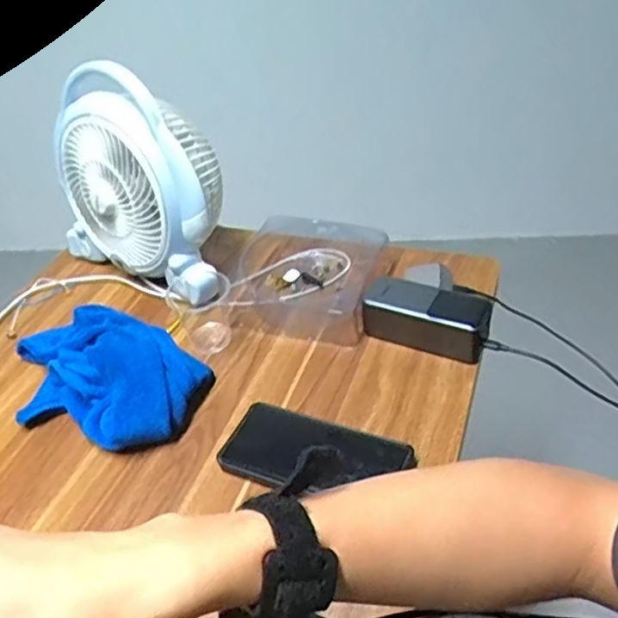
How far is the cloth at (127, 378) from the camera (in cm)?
65.6
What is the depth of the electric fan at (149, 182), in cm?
78.5
